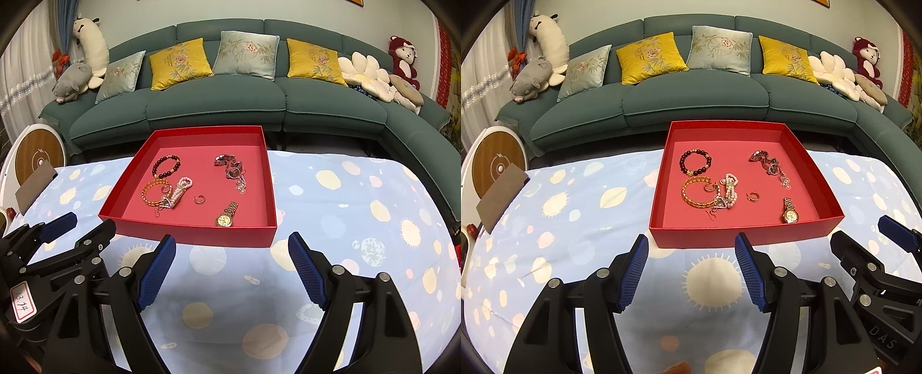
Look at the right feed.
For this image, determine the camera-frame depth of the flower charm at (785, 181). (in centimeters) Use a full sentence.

Judging by eye, the flower charm at (785, 181) is 27.2 cm from the camera.

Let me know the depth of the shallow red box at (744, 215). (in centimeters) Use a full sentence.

The distance from the camera to the shallow red box at (744, 215) is 23.8 cm.

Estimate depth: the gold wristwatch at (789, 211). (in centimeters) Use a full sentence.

The depth of the gold wristwatch at (789, 211) is 21.9 cm.

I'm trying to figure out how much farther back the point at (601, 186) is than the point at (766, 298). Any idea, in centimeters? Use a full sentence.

The depth of the point at (601, 186) exceeds that of the point at (766, 298) by 23.2 cm.

